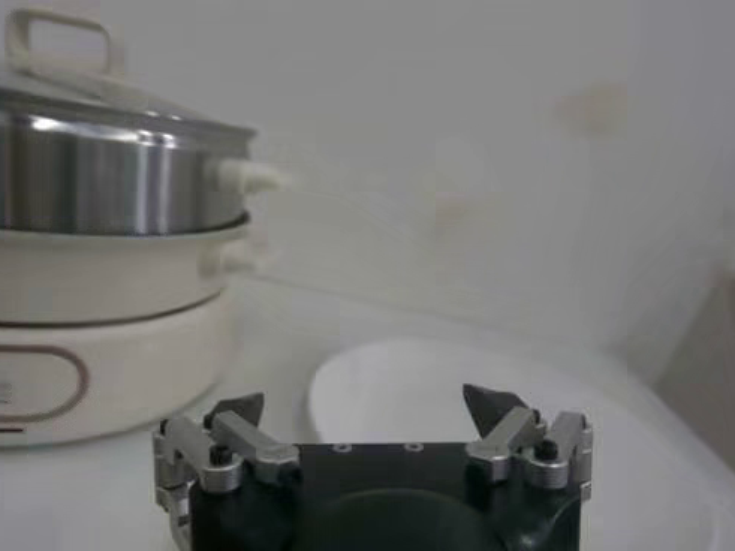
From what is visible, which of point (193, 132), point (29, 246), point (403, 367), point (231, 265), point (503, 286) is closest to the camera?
point (29, 246)

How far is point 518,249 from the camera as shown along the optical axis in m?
0.726

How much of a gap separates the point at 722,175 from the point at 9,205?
31.65 inches

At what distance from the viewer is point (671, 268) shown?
2.356 ft

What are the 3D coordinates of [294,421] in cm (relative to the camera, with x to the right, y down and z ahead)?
(-6.2, 12.3, 40.9)

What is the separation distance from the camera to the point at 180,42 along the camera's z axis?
70.4 cm

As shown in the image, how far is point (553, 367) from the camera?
0.635m

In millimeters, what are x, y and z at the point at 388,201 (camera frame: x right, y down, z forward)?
(29, -107, 725)

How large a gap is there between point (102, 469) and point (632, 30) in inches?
30.03

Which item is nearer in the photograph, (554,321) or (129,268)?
(129,268)

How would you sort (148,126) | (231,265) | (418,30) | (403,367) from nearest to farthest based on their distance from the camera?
(148,126)
(231,265)
(403,367)
(418,30)

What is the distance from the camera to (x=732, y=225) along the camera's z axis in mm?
700

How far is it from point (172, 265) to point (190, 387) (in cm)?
11.1

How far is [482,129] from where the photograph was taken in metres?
0.694

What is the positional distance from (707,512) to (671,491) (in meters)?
0.027

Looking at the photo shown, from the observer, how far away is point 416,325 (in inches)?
26.98

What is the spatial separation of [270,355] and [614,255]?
1.674 ft

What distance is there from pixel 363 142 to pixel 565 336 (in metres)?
0.412

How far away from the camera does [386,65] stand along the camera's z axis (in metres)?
0.687

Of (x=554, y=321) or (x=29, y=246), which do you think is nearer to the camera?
(x=29, y=246)

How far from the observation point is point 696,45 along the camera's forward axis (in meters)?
0.655

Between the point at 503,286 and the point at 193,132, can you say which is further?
the point at 503,286

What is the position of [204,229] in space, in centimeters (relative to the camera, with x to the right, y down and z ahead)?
(-11.6, -3.2, 34.5)
